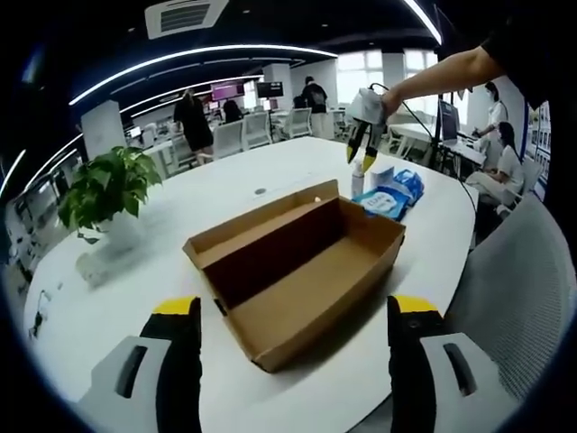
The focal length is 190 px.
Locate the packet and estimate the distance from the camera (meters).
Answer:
[392, 194], 0.477 meters

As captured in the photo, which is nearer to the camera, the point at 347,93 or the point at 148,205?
the point at 148,205

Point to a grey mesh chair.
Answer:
(514,298)

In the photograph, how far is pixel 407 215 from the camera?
0.448 meters

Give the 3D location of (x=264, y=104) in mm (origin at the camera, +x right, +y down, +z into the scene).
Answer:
(-668, -2383, 3596)

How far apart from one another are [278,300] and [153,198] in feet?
2.482

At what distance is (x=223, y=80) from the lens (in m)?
5.051

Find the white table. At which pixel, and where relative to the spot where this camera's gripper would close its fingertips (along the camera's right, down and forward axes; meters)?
[225, 180], offset (-0.281, -0.187, 0.608)

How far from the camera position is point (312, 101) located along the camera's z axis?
3.116 metres

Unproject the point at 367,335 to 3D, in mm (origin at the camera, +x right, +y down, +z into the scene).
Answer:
(105, 175, 222)

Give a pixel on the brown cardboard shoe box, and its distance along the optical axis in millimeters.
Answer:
(297, 271), 338 millimeters

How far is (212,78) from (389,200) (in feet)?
22.917

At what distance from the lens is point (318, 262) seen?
349mm

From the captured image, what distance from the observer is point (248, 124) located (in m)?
2.439

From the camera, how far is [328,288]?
300mm

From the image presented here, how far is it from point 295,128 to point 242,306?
3.273m

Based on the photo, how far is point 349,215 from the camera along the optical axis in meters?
0.369

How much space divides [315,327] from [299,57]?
7.045 m

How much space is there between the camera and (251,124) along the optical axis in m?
2.496

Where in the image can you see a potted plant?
[108, 185]

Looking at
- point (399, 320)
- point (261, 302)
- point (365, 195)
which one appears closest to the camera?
point (399, 320)

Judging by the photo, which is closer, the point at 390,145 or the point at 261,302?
the point at 261,302
